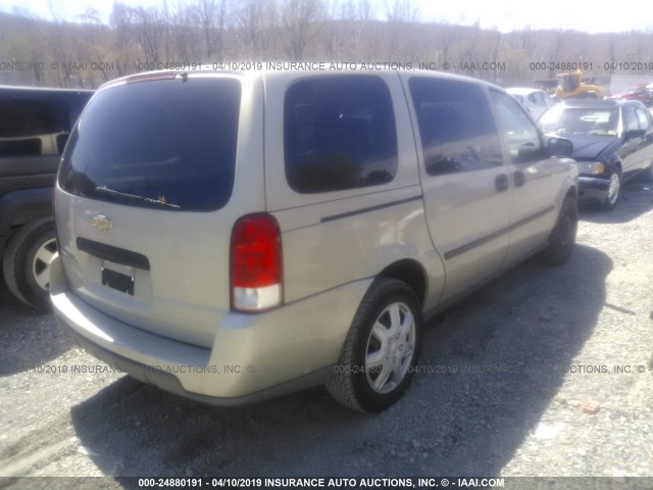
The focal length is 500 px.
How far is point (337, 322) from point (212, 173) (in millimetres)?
926

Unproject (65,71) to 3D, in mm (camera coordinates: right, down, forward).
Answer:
(-7831, -5195, 14906)

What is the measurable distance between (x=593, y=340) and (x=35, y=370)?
13.1ft

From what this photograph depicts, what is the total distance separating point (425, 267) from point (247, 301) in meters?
1.31

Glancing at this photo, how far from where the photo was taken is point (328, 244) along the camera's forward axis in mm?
2326

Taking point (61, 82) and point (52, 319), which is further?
point (61, 82)

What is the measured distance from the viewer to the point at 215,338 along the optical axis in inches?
84.4

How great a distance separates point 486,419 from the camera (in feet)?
9.25

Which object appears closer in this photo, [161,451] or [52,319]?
[161,451]

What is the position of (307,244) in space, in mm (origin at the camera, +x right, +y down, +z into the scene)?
(-85, -2, 2238)

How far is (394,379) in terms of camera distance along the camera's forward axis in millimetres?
2953

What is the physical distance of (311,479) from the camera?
7.92 feet

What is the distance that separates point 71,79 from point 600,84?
132ft

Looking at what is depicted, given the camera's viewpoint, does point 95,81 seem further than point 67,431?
Yes

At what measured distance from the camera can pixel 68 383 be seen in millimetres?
3268

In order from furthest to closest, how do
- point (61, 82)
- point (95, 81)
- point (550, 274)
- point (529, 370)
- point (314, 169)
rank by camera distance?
point (95, 81)
point (61, 82)
point (550, 274)
point (529, 370)
point (314, 169)

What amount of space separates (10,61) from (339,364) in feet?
52.7

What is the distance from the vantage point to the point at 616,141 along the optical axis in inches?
301

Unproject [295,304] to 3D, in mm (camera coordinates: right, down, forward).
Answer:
(-139, 267, 2223)

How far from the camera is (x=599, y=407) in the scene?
9.49 feet

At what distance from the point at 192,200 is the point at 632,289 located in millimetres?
4211

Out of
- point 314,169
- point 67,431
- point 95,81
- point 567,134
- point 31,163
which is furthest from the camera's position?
point 95,81

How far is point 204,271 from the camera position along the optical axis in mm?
2158
